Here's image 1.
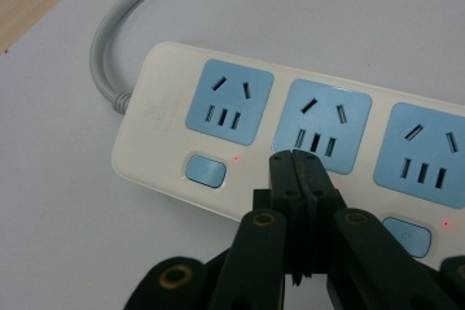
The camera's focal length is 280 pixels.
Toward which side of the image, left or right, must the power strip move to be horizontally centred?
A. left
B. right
A
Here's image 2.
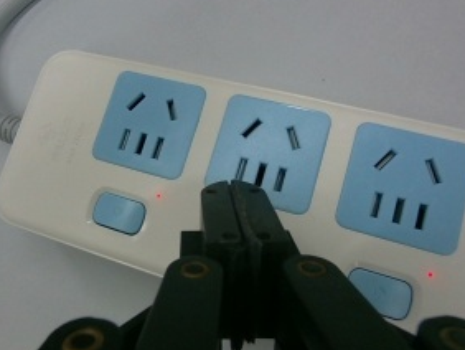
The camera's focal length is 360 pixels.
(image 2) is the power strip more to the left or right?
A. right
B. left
A
